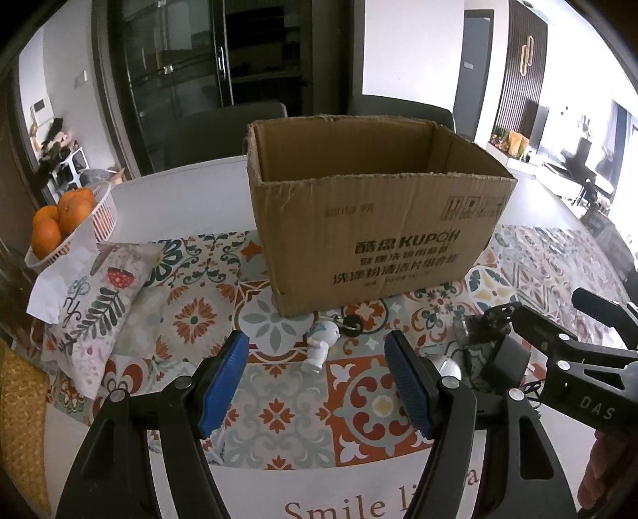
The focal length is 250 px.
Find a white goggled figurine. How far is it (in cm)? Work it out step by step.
Pixel: (324, 334)
Opposite edges: (306, 339), (328, 351)
Size in the image = √((328 − 306)² + (351 − 339)²) = 25 px
Physical size ≈ 2.1 cm
Depth = focal length × physical size / size in the image = 250 × 2.1 / 25 = 21.0 cm
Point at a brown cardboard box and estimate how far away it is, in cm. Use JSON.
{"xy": [362, 209], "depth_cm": 15.4}
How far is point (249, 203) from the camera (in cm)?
38.5
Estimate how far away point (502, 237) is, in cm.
33.2
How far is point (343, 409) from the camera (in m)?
0.186
